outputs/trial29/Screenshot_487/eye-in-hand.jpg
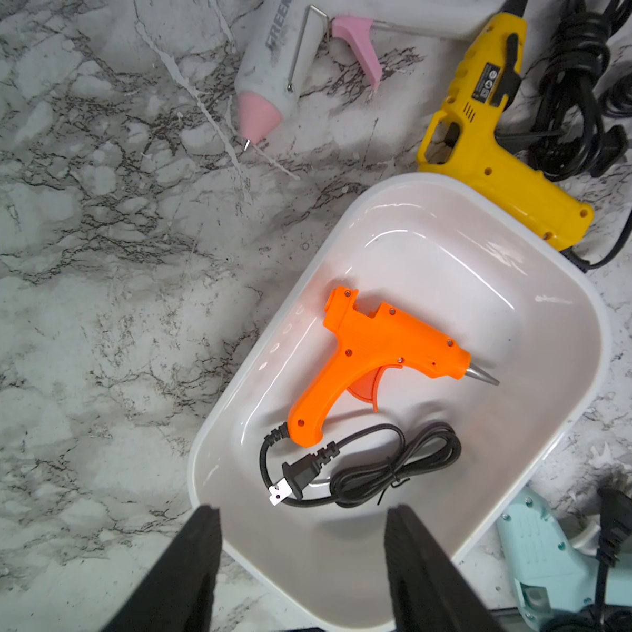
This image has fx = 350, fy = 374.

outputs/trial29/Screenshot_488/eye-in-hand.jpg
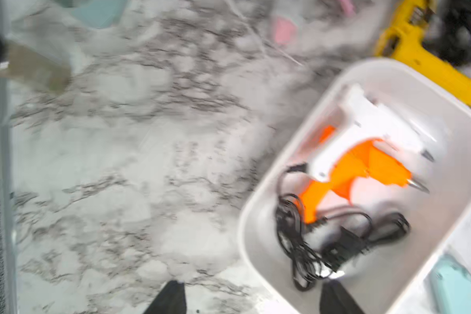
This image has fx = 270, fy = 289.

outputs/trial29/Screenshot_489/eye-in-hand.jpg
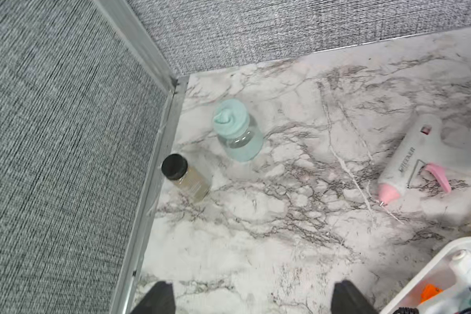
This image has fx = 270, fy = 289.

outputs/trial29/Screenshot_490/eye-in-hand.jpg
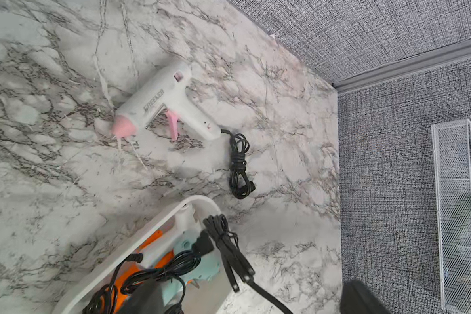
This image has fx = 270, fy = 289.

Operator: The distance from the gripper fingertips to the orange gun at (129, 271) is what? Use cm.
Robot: 28.7 cm
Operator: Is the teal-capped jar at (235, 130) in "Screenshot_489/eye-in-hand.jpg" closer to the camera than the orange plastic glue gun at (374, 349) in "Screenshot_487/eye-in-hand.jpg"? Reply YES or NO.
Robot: NO
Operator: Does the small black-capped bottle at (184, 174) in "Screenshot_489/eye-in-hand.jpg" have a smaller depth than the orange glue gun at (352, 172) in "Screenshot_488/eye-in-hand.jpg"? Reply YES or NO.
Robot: NO
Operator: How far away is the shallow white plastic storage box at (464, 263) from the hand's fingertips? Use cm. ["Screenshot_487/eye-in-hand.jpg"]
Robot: 20.3 cm
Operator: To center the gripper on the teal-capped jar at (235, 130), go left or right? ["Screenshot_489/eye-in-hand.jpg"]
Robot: Left
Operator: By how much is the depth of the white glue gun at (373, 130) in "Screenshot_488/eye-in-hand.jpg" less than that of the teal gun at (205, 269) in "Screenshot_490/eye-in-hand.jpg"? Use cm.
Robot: 11.1 cm
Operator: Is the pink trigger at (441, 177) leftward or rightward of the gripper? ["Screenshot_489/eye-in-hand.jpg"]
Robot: Right
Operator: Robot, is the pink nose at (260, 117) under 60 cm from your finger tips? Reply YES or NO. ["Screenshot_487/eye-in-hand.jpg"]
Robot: YES
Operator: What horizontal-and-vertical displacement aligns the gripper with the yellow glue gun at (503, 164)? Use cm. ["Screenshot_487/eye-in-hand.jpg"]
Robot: 12.5 cm to the right, 7.1 cm up
